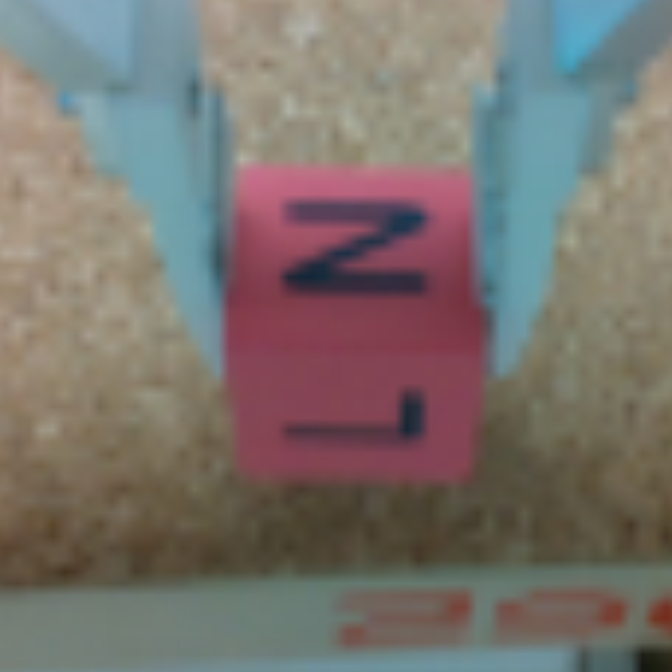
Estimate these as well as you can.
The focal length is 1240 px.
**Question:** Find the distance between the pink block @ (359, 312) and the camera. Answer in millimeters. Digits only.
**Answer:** 183

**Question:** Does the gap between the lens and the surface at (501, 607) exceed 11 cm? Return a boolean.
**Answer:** True

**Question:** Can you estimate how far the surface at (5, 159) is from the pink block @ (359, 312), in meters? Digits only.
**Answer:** 0.098

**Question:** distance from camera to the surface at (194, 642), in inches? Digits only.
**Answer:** 8.9

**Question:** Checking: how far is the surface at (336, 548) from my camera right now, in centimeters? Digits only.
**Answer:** 20.4

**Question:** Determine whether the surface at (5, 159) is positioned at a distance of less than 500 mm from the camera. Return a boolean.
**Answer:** True

